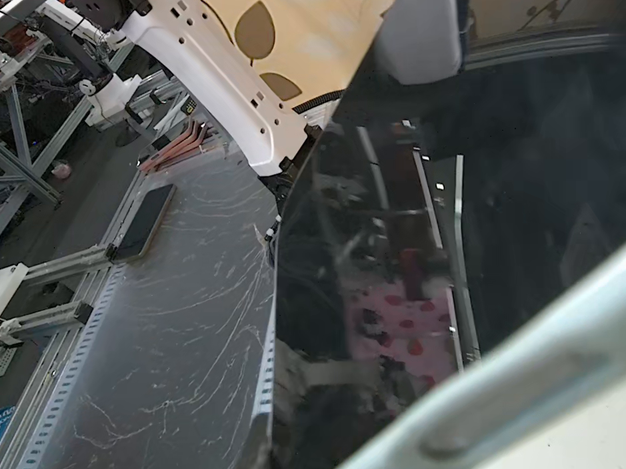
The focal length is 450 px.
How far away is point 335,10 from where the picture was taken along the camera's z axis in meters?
0.680

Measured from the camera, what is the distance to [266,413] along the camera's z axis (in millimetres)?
476

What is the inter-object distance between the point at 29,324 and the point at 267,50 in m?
0.614

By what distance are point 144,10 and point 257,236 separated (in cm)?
34.7

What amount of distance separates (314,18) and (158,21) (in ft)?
1.254

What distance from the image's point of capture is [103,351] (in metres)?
0.685

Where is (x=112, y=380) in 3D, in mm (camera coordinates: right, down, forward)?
(-279, 185, 640)

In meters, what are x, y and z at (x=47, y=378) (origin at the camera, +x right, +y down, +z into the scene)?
(-0.417, 0.207, 0.719)

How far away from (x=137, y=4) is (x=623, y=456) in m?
0.489

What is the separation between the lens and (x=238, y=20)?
0.715 metres

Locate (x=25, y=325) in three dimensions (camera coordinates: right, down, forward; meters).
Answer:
(-0.510, 0.147, 0.805)

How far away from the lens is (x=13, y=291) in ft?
2.933

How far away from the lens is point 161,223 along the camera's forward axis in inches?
32.35

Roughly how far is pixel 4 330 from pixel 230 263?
1.625 ft

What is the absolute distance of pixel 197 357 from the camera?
0.584m

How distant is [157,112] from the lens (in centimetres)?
122.2

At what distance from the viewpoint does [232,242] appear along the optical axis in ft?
2.246
